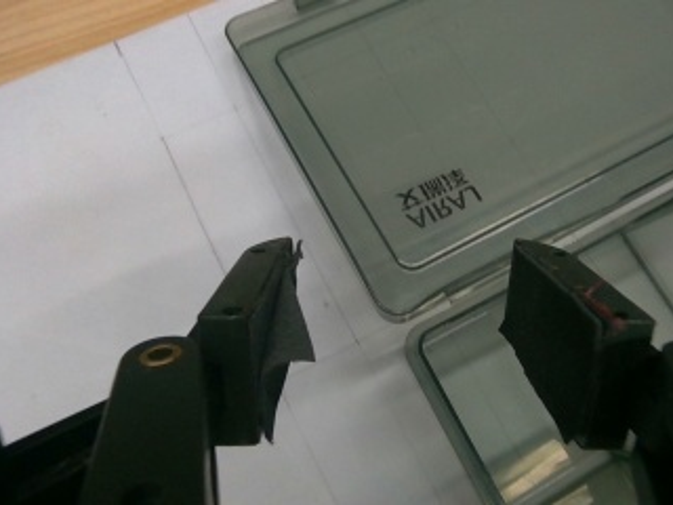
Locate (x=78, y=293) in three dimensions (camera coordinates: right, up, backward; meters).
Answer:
(-0.091, -0.014, -0.165)

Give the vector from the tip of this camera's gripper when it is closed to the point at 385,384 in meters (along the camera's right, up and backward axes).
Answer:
(0.002, -0.037, -0.043)

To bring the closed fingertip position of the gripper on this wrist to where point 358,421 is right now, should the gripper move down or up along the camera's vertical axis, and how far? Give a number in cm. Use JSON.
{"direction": "down", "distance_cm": 4.9}

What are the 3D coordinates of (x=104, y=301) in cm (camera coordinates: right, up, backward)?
(-8.2, -1.7, -16.4)

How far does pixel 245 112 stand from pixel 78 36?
93 mm

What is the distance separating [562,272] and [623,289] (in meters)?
0.100

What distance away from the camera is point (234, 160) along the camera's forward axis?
0.178 meters

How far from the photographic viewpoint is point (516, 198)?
170 mm

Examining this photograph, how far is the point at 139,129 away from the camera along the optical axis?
0.181m

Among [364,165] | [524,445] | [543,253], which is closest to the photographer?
[543,253]

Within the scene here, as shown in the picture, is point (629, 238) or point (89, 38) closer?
point (629, 238)

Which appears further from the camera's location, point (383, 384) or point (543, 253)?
point (383, 384)

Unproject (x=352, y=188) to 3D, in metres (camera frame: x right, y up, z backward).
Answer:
(0.006, 0.022, -0.158)

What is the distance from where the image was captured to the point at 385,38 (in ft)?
0.625

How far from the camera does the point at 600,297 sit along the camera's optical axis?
74 mm

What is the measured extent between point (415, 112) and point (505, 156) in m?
0.040

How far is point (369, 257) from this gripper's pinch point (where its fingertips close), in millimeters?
34

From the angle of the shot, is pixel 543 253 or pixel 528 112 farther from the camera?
pixel 528 112

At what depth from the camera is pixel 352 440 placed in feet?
0.496

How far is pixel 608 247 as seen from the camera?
0.166m

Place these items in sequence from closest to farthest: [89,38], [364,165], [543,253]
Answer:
1. [543,253]
2. [364,165]
3. [89,38]

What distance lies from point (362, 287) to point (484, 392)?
0.055 meters

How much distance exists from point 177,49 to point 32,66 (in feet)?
0.225

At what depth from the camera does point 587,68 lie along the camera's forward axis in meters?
0.186

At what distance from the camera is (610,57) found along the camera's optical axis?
7.38 inches

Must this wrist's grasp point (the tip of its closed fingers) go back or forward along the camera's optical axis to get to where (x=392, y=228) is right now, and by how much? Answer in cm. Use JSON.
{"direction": "forward", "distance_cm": 3.7}
